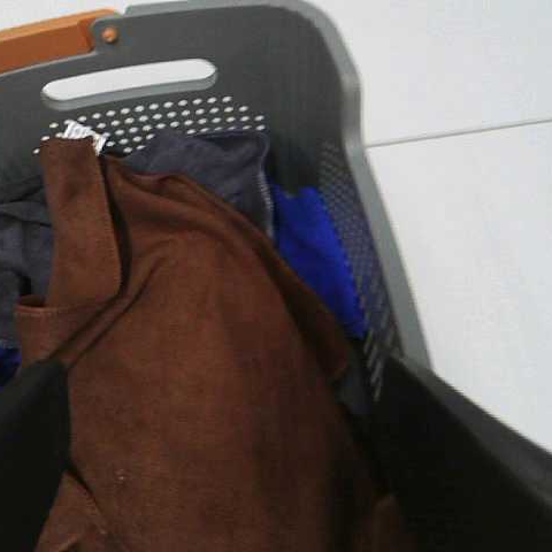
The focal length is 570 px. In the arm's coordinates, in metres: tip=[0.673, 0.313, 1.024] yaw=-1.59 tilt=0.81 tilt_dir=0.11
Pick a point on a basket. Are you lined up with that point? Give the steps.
Basket: pixel (316, 104)
Going straight down, the gripper lands at: (262, 473)
Offset right in the image ≈ 0.040 m
Offset up in the image ≈ 0.207 m
Image right, in the arm's axes = (cos(yaw), sin(yaw)) = (cos(-1.59), sin(-1.59)) = (-0.019, -1.000)
Image up, in the arm's axes = (-sin(yaw), cos(yaw)) = (1.000, -0.019)
Move = offset right * image right + offset up * image up = 0.040 * (-0.019, -1.000) + 0.207 * (1.000, -0.019) = (0.206, -0.044) m
New position = tip + move = (0.673, 0.313) + (0.206, -0.044) = (0.879, 0.269) m
Distance to move = sqrt(0.206^2 + (-0.044)^2) = 0.211 m
Lined up (within 0.02 m)? 0.211 >= 0.02, so no
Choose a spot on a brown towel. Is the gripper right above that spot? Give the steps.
Brown towel: pixel (191, 381)
Going straight down, the gripper lands at: (262, 473)
Offset right in the image ≈ -0.040 m
Offset up in the image ≈ 0.049 m
Image right, in the arm's axes = (cos(yaw), sin(yaw)) = (cos(-1.59), sin(-1.59)) = (-0.019, -1.000)
Image up, in the arm's axes = (-sin(yaw), cos(yaw)) = (1.000, -0.019)
Move = offset right * image right + offset up * image up = -0.040 * (-0.019, -1.000) + 0.049 * (1.000, -0.019) = (0.050, 0.039) m
New position = tip + move = (0.673, 0.313) + (0.050, 0.039) = (0.723, 0.352) m
Distance to move = sqrt(0.050^2 + 0.039^2) = 0.063 m
Lined up (within 0.02 m)? 0.063 >= 0.02, so no
